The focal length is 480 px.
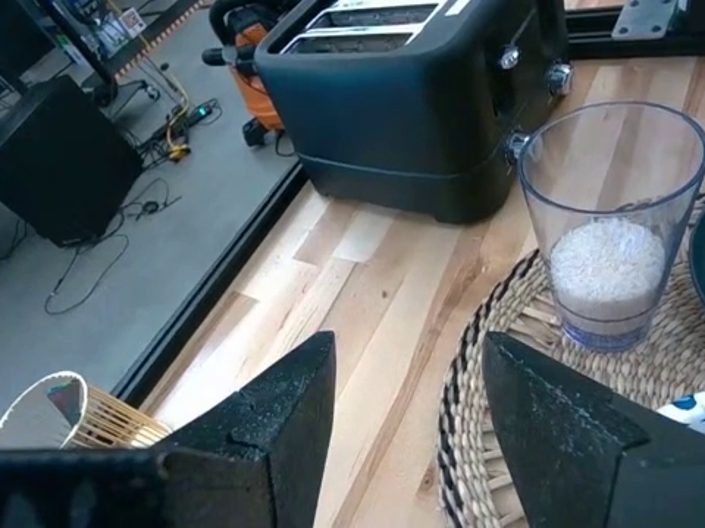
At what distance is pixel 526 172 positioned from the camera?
0.813 feet

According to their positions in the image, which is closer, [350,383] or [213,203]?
[350,383]

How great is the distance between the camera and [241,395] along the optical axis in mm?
73

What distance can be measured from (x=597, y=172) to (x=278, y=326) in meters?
0.29

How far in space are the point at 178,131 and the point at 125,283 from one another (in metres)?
1.00

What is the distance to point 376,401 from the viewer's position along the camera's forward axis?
0.36 meters

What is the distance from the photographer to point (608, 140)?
0.26 m

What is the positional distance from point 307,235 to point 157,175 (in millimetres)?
2099

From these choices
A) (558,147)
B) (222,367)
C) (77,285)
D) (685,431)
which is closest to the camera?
(685,431)

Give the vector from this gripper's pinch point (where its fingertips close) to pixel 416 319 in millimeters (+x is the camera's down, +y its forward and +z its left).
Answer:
(26, 284, -40)

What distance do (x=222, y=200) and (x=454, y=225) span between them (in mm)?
1720

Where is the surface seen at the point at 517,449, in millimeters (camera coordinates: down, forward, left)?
(34, 85, -30)

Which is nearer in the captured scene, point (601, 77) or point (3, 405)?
point (601, 77)

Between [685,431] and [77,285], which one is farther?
[77,285]

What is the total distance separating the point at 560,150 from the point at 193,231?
1.86 meters

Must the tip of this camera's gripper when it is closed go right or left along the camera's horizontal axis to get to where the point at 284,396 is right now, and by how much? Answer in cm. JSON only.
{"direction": "left", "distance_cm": 2.4}

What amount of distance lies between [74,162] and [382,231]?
2.13m

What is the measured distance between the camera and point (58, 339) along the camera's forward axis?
73.14 inches

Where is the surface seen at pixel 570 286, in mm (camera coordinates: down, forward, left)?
(13, 275, -128)

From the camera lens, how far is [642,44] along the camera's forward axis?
1.580ft

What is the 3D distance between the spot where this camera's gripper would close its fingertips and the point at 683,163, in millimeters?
209

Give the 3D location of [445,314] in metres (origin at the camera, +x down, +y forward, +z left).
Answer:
(0.041, 0.385, -0.076)

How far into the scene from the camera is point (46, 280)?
2149 mm

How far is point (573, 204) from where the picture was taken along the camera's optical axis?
11.55 inches

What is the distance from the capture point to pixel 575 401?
7.0 centimetres

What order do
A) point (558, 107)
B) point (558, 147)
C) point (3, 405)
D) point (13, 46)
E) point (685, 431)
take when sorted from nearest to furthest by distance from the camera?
1. point (685, 431)
2. point (558, 147)
3. point (558, 107)
4. point (3, 405)
5. point (13, 46)

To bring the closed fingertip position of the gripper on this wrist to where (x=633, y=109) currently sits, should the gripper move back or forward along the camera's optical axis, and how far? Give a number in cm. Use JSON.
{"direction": "forward", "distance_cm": 13.6}
